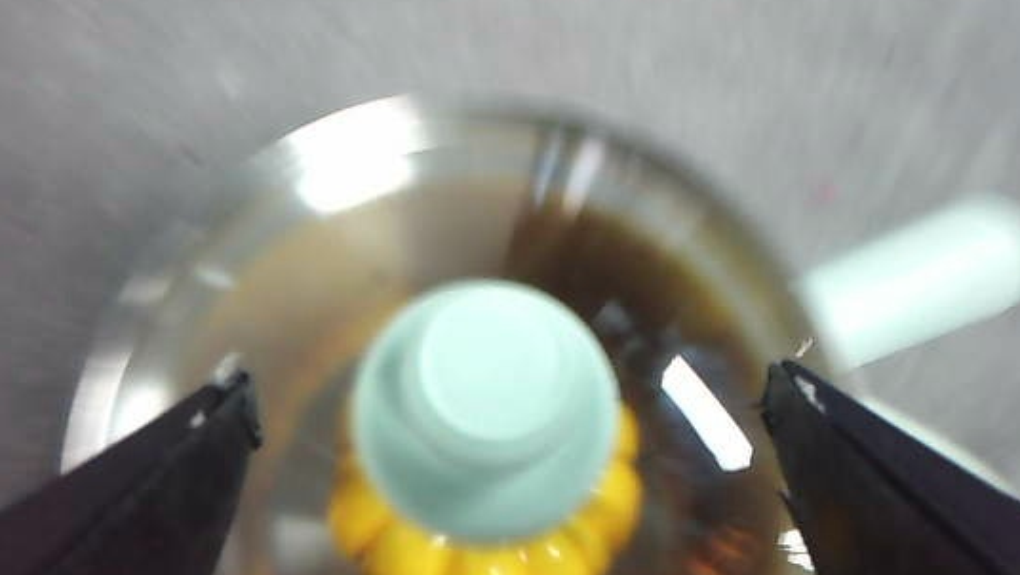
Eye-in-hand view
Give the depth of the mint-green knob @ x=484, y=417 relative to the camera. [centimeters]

14.0 cm

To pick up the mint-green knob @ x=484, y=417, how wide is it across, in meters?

0.047 m

